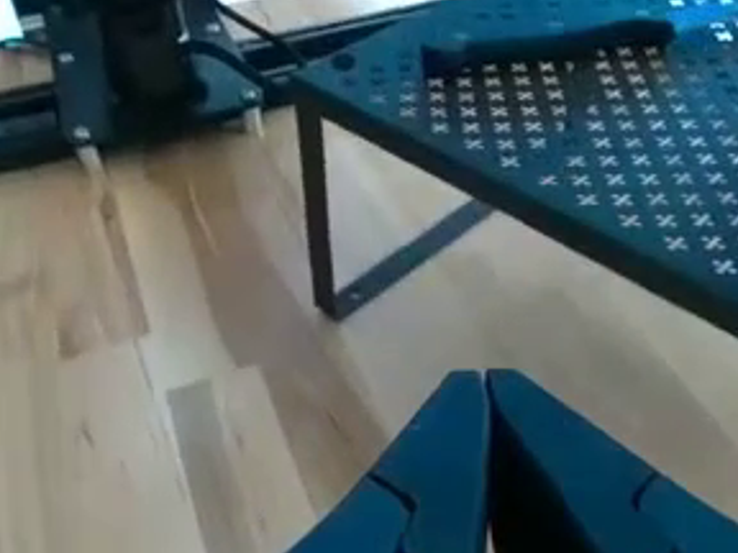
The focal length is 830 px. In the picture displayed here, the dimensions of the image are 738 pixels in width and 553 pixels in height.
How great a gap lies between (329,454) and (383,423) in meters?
0.028

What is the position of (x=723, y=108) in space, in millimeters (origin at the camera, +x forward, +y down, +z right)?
(302, -63, 133)

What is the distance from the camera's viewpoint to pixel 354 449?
367 mm

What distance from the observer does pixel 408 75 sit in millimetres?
332

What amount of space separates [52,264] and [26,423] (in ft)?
0.370

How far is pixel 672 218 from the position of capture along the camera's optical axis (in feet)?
0.843

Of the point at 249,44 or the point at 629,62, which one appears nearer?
the point at 629,62

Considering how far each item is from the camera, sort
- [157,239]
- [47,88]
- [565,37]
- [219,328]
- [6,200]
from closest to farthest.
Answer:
[565,37], [219,328], [157,239], [6,200], [47,88]

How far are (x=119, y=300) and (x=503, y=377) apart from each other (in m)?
0.376

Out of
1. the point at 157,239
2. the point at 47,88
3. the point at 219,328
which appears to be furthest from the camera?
the point at 47,88

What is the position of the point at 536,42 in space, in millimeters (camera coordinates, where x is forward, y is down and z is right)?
(331, -95, 68)

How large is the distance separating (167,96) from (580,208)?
1.197ft

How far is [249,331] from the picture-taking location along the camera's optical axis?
16.76 inches

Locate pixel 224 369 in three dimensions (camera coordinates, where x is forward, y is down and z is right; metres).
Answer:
(0.407, 0.045, -0.069)

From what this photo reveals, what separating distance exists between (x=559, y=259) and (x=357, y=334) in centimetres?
12.0

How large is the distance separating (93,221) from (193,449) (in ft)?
0.616

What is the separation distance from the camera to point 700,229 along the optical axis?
0.827 ft

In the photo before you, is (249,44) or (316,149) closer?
(316,149)

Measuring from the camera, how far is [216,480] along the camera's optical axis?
360 mm

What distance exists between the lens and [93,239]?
488 millimetres

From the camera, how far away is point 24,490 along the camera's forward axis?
0.364 m

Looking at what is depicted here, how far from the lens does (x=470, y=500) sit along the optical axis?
70 millimetres

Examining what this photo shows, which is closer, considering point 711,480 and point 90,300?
point 711,480
